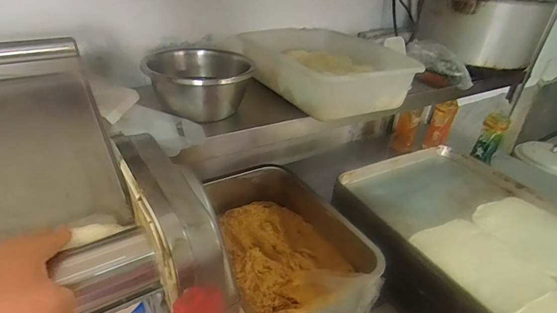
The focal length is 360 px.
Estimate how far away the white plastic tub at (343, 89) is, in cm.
78.0
